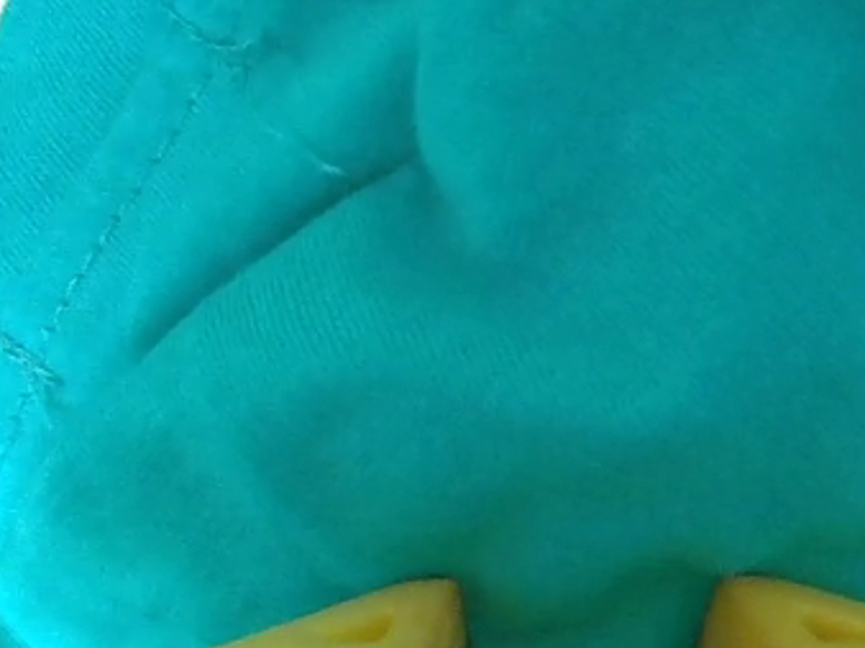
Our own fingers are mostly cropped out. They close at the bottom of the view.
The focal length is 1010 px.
Operator: Ignoring left-right and up-down, how far ahead of the fingers along the approach axis is the cloth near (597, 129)? Roughly is fine. Write numbers in words.
Robot: One centimetre.
Operator: If the jaws kept going straight ahead, would they pass within 2 centimetres of the cloth?
Robot: No.
